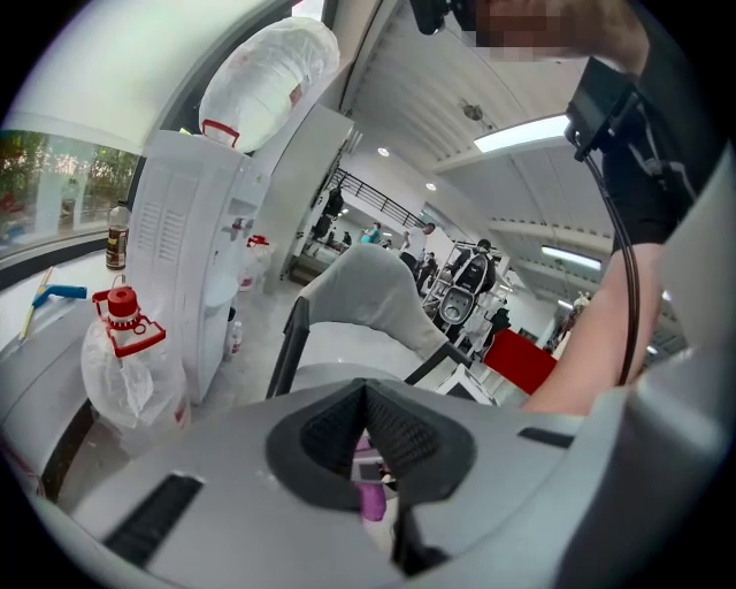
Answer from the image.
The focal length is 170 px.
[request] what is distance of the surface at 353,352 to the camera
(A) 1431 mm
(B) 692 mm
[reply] A
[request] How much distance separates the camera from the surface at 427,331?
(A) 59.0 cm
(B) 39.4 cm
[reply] A
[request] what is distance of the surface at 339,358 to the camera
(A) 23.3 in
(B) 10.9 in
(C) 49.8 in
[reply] C
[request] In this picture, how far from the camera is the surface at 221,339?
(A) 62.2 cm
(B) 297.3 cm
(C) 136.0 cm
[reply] A
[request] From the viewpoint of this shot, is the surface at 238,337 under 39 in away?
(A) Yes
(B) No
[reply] A
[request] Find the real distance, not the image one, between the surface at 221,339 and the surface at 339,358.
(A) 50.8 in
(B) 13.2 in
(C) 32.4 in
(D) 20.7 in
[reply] C
